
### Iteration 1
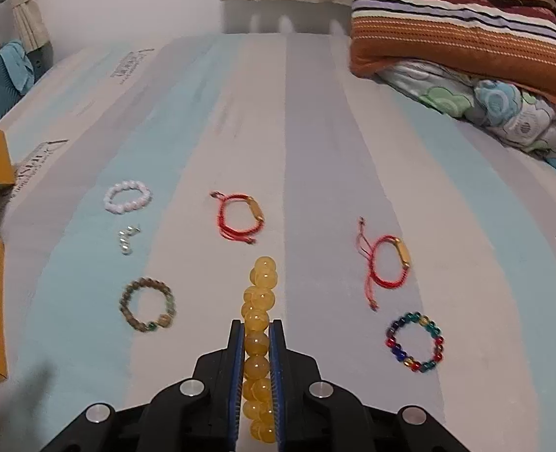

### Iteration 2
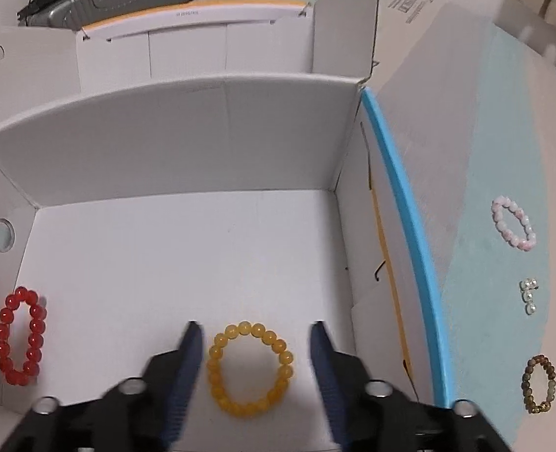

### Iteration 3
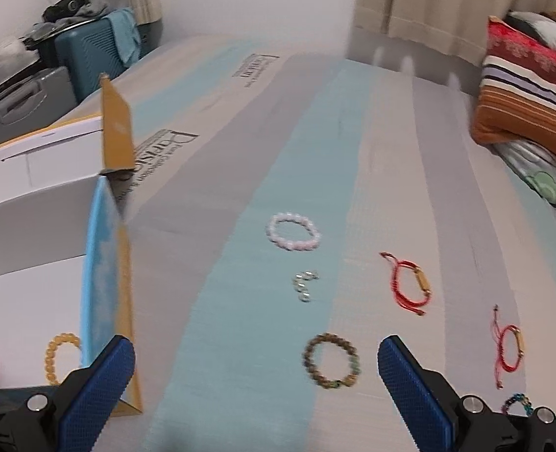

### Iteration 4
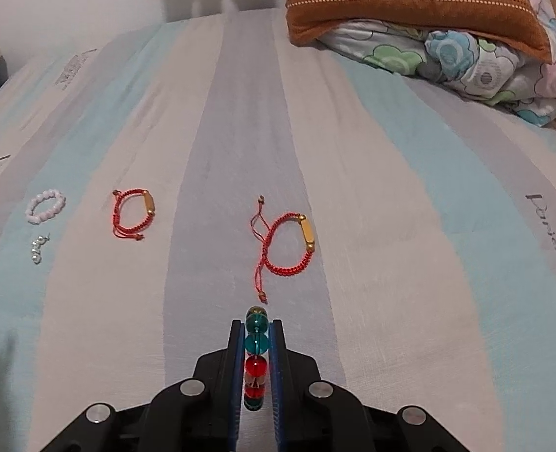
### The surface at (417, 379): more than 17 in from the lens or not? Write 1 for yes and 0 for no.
0

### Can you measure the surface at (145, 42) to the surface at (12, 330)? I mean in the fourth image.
They're about 37.3 in apart.

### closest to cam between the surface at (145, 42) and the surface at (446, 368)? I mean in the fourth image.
The surface at (446, 368) is nearer.

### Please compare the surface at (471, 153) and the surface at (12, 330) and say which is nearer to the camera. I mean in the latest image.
The surface at (12, 330) is closest.

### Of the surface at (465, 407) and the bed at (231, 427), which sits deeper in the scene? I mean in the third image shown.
The bed at (231, 427) is deeper.

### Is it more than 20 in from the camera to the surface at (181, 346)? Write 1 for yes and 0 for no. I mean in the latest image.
0

